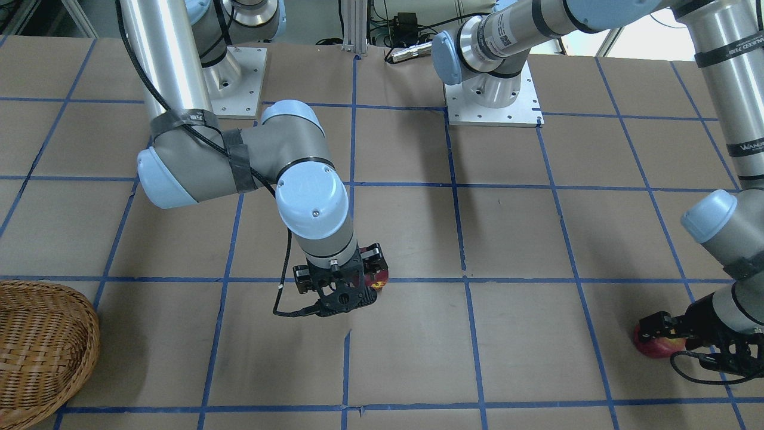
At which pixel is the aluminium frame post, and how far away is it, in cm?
(355, 11), 108.8 cm
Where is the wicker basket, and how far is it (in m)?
(50, 333), 0.752 m
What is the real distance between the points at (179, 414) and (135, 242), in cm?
36.9
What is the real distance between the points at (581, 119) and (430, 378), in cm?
78.7
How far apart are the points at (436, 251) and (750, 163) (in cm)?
53.7
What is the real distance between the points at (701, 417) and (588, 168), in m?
0.564
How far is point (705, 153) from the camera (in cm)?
107.3
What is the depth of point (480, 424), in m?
0.732
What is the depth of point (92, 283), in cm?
82.5
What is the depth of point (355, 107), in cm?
109.0
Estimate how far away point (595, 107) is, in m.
1.136
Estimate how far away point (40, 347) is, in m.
0.741
